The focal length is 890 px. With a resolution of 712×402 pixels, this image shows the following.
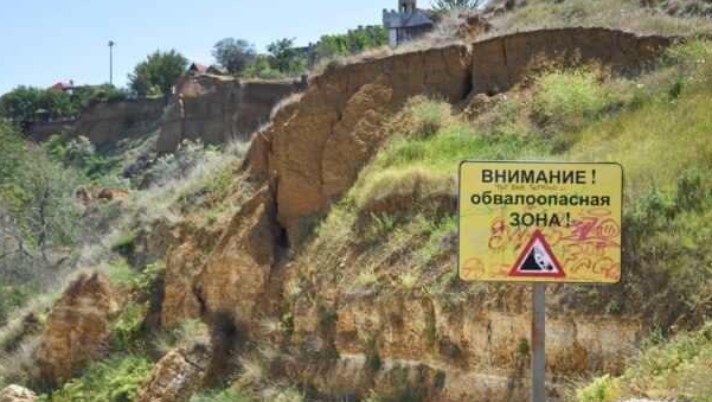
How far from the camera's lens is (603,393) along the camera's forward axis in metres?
8.15

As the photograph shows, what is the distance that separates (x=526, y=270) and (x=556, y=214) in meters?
0.45

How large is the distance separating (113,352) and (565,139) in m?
9.85

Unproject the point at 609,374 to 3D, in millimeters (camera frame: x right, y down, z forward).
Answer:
(2554, 1742, 8967)

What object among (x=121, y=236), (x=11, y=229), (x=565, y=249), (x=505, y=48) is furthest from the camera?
(x=11, y=229)

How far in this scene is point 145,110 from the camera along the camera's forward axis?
62.4m

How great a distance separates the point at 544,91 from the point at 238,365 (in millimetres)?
6900

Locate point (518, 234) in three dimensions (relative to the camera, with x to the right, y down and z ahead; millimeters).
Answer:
(1148, 235, 6308)

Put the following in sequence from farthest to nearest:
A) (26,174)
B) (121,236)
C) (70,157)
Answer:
(70,157), (26,174), (121,236)

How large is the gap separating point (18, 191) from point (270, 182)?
26849mm

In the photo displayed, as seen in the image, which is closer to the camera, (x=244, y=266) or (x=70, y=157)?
(x=244, y=266)

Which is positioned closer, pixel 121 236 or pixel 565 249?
pixel 565 249

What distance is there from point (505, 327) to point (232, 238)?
7.26m

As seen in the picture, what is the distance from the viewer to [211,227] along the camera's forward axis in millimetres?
17546

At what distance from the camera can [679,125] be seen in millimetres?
12176

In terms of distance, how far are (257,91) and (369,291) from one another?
28894mm

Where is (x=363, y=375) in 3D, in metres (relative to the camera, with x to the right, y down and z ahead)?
(0.10, 2.43, 12.42)

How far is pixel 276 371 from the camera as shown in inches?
559

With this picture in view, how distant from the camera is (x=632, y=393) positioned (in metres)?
7.76

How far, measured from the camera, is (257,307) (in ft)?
51.3

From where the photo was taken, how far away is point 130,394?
16160 mm

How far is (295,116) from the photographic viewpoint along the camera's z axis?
17.2 metres
